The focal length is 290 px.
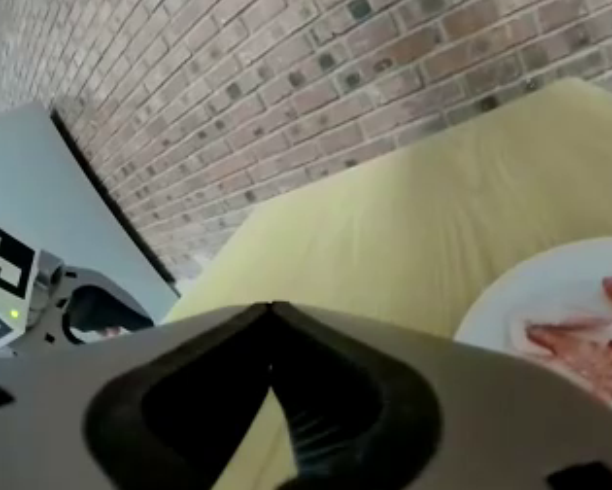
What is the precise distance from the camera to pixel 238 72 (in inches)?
24.59

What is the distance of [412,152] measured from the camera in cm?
41.9

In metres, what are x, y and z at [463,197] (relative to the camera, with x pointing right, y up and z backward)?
(0.158, 0.040, -0.277)

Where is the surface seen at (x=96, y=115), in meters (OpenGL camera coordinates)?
(-0.851, 0.476, -0.911)

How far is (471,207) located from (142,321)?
34.6cm

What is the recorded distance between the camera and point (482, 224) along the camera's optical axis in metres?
0.236

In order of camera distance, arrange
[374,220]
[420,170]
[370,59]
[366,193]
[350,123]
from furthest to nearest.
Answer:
[350,123]
[370,59]
[366,193]
[420,170]
[374,220]

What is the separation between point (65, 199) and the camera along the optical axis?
1.029 m

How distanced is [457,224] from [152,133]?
3.190 ft

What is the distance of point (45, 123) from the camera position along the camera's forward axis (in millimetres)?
941

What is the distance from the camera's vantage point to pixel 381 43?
0.489 meters

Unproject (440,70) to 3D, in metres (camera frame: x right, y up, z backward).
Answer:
(0.283, 0.330, -0.494)

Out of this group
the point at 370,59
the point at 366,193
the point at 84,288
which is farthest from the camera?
the point at 370,59

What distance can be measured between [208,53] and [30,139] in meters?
1.001

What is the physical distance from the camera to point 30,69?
2.883 ft

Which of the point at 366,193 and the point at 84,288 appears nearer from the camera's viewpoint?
the point at 84,288

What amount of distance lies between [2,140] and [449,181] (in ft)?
5.005

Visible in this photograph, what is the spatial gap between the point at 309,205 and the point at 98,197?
1198 millimetres

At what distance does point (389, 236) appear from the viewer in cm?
30.1

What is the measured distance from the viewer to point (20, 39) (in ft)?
2.536

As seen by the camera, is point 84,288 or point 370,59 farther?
point 370,59

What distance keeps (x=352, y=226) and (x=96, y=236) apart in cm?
127.3
